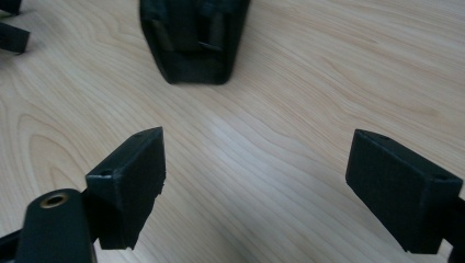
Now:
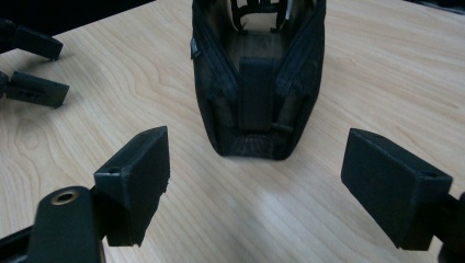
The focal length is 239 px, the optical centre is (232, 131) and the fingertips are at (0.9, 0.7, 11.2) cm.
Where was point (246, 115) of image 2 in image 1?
[178, 33]
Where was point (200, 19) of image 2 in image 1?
out of view
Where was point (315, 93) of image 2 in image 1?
[240, 15]
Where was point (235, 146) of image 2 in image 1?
[179, 72]
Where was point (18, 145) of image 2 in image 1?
out of view
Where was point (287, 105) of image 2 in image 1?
[214, 26]
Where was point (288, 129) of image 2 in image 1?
[219, 50]
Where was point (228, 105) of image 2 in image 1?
[164, 28]
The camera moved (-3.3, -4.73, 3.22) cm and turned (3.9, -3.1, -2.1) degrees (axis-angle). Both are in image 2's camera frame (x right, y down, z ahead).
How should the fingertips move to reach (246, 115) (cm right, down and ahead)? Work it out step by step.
Match in image 1: (178, 33)
Lens distortion: small
Corrected for the turn = (178, 33) rotated by (-3.9, 3.1, 2.1) degrees = (196, 51)
Disparity in y = 51 - 115 = -64 px
Pixels from centre = 51 - 131 = -80 px
Depth = (focal length * move down - pixels from centre * move ahead) / disparity = (239 * (-4.73) - (-80) * 3.22) / (-64) = (-1130.47 - (-257.6)) / (-64) = -872.87 / (-64) = 13.6 cm
Right of the camera = (x - centre x) * depth / focal length = (246 - 232) * 13.6 / 239 = 0.8 cm
Down from the camera = (y - centre y) * depth / focal length = (115 - 131) * 13.6 / 239 = -0.9 cm
From the fingertips = (right, down, depth) - fingertips = (0.8, -0.9, 13.6) - (0.9, 0.7, 11.2) = (-0.1, -1.6, 2.4) cm
Between the fingers? no
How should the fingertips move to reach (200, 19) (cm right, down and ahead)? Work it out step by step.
Match in image 1: out of view, so can't triangulate
Estimated depth ≈ 15.7 cm
Right of the camera = (x - centre x) * depth / focal length = (200 - 232) * 15.7 / 239 = -2.1 cm
Down from the camera = (y - centre y) * depth / focal length = (19 - 131) * 15.7 / 239 = -7.4 cm
From the fingertips = (right, down, depth) - fingertips = (-2.1, -7.4, 15.7) - (0.9, 0.7, 11.2) = (-3.0, -8.1, 4.5) cm
Between the fingers? no
